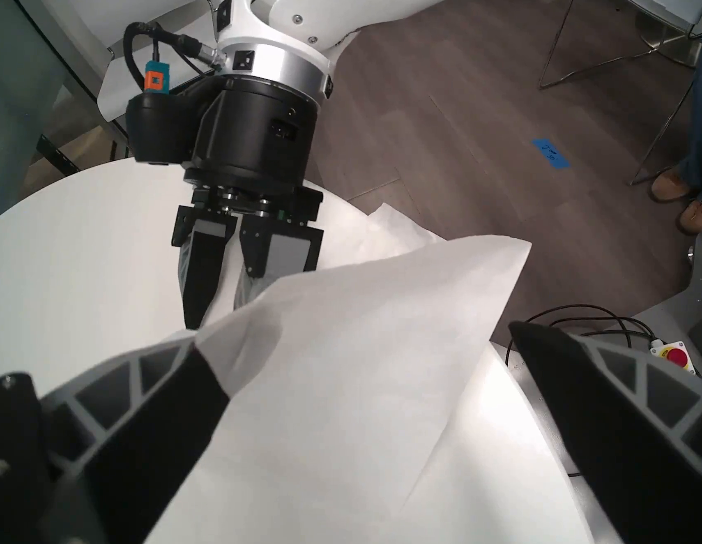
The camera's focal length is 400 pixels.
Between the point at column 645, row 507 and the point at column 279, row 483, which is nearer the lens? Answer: The point at column 645, row 507.
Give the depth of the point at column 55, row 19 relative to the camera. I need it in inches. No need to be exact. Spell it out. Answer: Fifty-two inches.
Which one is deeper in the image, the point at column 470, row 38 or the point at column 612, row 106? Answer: The point at column 470, row 38.
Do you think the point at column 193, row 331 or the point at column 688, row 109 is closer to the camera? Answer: The point at column 193, row 331.
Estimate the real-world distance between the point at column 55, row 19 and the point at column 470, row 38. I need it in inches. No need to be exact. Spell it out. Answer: Sixty-seven inches.
